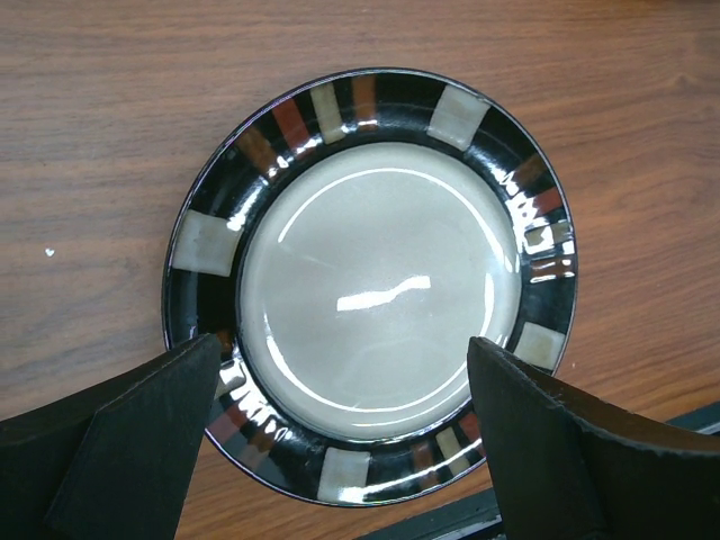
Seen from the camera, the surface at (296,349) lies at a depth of 0.225 m.
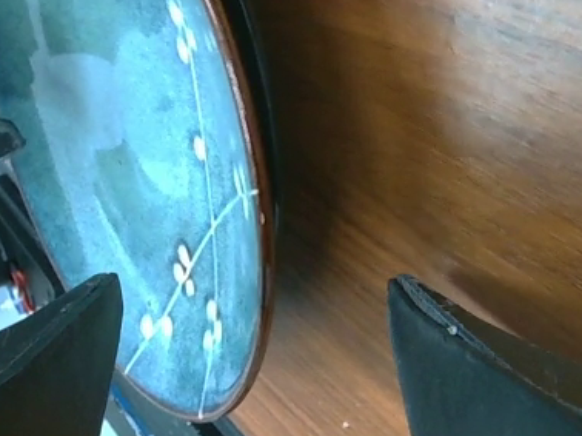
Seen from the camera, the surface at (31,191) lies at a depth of 0.292 m.
